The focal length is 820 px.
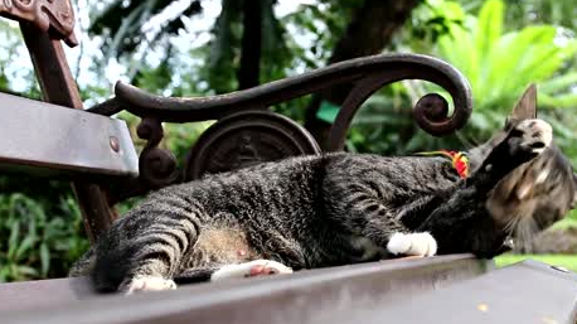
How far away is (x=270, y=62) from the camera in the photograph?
6791mm

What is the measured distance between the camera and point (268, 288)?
1.51ft

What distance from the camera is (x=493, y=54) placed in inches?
377

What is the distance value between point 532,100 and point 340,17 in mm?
4208

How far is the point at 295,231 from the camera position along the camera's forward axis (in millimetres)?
1847

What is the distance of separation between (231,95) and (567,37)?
1715 centimetres

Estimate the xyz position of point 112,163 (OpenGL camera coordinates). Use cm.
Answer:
(-37, 0, -175)

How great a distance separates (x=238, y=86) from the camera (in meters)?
6.93

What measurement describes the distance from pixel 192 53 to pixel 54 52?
20.8 feet

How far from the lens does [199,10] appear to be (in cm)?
730

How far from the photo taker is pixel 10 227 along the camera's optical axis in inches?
151

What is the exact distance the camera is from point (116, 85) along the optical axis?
185 cm

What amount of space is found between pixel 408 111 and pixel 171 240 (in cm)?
844

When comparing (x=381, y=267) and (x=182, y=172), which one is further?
(x=182, y=172)

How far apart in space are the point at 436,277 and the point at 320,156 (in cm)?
110

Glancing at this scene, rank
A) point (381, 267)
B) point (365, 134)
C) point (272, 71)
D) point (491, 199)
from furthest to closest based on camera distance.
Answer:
1. point (365, 134)
2. point (272, 71)
3. point (491, 199)
4. point (381, 267)

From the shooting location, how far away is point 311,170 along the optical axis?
192 cm

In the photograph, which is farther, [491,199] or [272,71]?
[272,71]

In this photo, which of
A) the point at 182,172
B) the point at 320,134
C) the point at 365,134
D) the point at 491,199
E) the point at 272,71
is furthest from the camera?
the point at 365,134

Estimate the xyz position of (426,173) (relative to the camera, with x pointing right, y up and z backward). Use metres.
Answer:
(0.33, -0.03, -1.97)

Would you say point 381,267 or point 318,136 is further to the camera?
point 318,136

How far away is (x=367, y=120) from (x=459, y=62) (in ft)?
4.58

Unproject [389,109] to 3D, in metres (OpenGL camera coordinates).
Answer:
(1.19, 0.62, -9.73)
